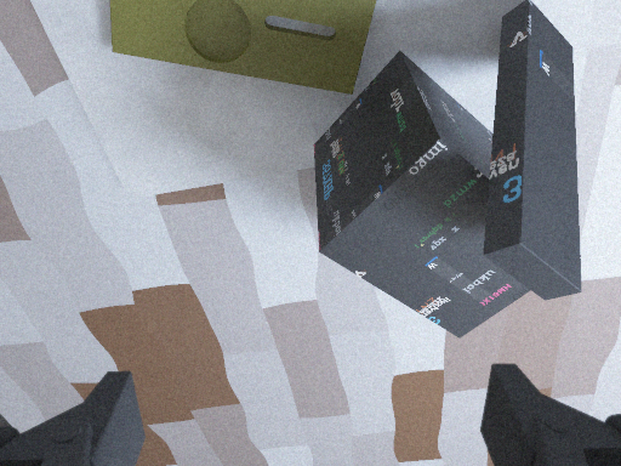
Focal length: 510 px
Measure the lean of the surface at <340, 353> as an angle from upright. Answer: 90 degrees
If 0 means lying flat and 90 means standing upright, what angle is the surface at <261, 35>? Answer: 0 degrees
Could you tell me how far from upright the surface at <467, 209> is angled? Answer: 90 degrees
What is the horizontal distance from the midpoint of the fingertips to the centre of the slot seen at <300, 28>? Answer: 10 mm
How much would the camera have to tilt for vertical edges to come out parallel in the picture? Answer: 52 degrees
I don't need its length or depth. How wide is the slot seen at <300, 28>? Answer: 8 mm
